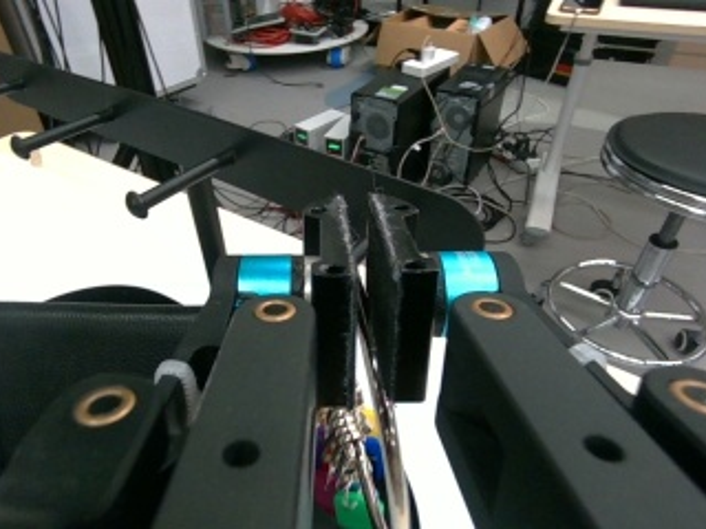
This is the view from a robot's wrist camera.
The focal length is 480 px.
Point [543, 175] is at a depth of 1.7 meters.
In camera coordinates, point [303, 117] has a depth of 2.2 meters.
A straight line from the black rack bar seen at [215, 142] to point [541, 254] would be 1.5 meters long.
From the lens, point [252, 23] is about 2.7 meters away.
